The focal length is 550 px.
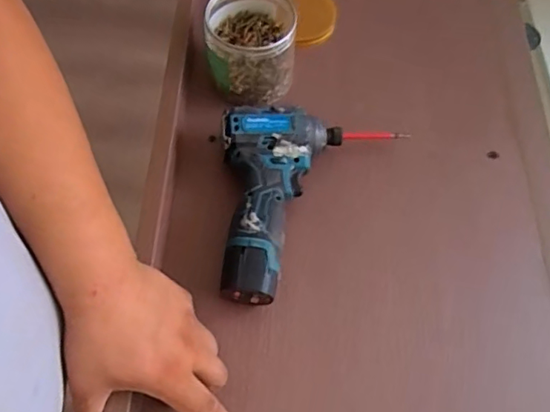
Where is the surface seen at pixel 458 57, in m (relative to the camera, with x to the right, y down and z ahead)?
(0.282, -0.229, 0.829)

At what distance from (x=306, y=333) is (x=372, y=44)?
503mm

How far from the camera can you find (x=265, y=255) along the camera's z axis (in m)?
0.505

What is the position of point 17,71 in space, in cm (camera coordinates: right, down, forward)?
(-17.3, -9.1, 37.0)

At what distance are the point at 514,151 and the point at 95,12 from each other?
1836 mm

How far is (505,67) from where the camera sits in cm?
76.8

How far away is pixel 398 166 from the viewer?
627 mm

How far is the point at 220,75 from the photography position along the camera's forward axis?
608 mm

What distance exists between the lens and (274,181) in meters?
0.547

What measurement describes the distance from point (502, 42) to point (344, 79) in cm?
24.7

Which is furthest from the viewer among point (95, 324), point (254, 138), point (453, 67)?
point (453, 67)

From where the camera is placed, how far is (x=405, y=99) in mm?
900

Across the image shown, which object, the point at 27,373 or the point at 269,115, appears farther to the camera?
the point at 269,115

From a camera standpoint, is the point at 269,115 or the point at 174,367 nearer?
the point at 174,367

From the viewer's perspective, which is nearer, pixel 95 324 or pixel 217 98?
pixel 95 324

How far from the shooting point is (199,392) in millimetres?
440

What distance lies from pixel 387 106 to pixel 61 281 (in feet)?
2.141

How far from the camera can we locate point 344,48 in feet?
2.886

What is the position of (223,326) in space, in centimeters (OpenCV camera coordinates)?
(-4.9, 11.5, 53.4)

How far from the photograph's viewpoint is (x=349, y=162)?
64.2 centimetres

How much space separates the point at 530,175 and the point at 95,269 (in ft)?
1.610

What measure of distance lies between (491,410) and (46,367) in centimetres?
39.6

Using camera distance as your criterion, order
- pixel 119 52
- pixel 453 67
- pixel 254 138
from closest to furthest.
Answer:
pixel 254 138 → pixel 453 67 → pixel 119 52
